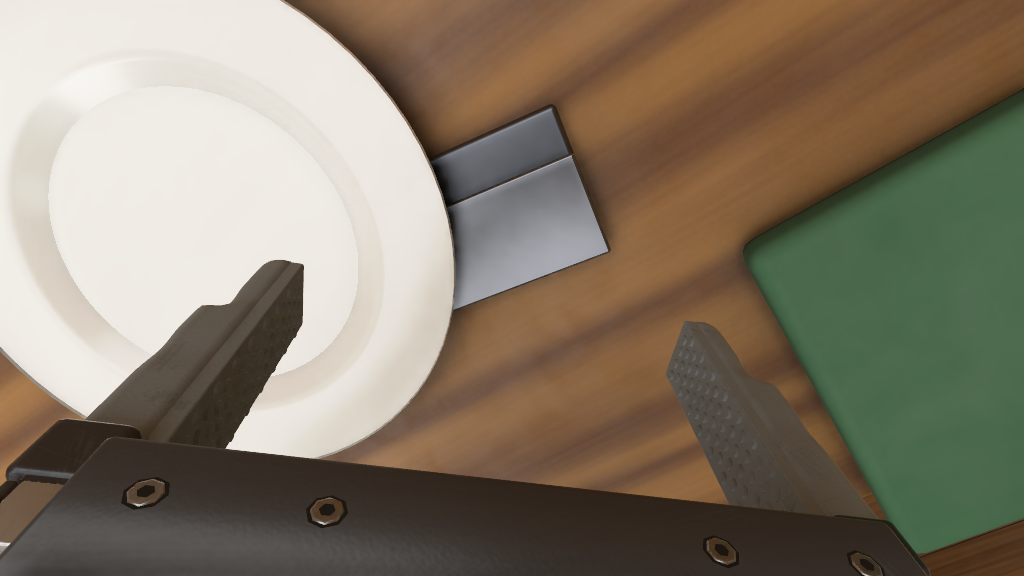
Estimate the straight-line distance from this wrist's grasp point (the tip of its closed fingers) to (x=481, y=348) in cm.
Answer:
12.0

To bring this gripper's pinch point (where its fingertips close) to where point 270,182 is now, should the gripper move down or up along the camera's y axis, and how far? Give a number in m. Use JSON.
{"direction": "up", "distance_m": 0.057}

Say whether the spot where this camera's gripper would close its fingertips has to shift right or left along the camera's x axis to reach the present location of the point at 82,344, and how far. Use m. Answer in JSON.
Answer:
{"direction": "left", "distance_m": 0.209}

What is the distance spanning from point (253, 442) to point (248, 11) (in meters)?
0.208

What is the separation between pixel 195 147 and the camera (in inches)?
9.51

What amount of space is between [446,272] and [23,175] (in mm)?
191

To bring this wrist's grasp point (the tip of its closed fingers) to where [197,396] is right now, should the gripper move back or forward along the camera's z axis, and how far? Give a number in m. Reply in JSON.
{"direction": "back", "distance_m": 0.065}

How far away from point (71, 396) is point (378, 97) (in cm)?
22.9

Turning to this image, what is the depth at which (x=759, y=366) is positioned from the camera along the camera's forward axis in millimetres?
278

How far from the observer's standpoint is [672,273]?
26.0 cm

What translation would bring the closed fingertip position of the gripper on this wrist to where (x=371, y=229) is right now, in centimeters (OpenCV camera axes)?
(-5.7, -3.6, 7.9)

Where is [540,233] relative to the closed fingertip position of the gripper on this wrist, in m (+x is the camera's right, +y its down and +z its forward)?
(0.017, -0.034, 0.081)

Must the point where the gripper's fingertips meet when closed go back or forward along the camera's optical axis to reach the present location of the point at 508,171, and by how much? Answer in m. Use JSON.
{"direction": "forward", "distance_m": 0.075}

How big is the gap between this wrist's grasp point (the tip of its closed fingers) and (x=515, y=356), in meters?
0.121

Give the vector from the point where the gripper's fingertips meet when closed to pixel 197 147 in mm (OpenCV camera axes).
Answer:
(-132, -71, 77)

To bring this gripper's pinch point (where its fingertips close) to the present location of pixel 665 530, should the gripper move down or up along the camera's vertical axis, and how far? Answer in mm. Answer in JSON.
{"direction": "down", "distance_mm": 22}

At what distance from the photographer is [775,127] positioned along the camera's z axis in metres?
0.231

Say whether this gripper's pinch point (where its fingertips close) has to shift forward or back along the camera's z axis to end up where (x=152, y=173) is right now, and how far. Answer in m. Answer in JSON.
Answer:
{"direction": "forward", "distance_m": 0.083}

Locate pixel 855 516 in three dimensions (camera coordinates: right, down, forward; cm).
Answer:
(6.2, 4.1, 10.0)

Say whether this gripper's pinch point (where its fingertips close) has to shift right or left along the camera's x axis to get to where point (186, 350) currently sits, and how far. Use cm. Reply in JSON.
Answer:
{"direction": "left", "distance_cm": 6.0}
